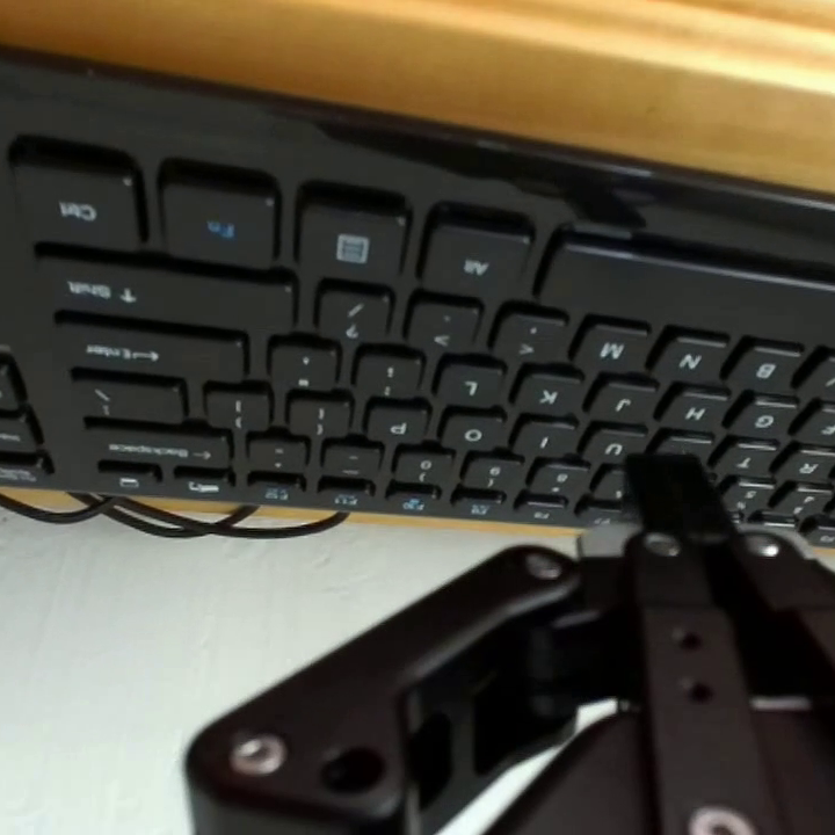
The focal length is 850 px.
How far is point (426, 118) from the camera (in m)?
0.148
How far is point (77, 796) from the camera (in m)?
0.301
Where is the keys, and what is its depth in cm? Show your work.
Pixel: (549, 391)
Endpoints: (518, 391), (582, 396)
Size in pixels = sqrt((582 - 518)^2 + (396 - 391)^2) = 64 px
Actual size: about 1.5 cm
Distance from the camera = focal length * actual size / size in pixels = 850 * 1.5 / 64 = 19.9 cm
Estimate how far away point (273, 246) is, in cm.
15.9
